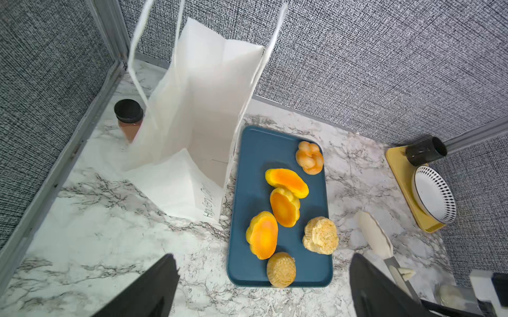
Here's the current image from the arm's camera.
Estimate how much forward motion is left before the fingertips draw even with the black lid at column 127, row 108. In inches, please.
10.8
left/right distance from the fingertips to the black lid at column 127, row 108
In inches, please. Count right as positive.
-9.6
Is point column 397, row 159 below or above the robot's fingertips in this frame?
above
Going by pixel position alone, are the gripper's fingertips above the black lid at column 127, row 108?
no
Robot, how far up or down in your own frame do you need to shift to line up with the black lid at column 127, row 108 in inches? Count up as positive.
+0.8
